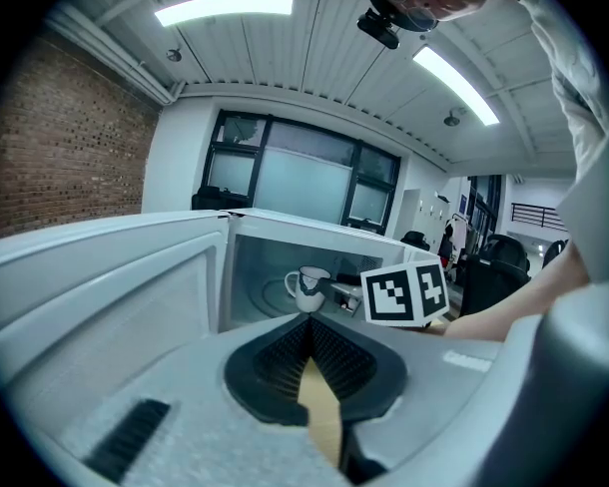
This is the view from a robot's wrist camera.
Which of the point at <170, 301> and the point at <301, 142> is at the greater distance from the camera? the point at <301, 142>
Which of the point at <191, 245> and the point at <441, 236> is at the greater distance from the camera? the point at <441, 236>
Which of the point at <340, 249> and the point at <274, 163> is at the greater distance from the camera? the point at <274, 163>
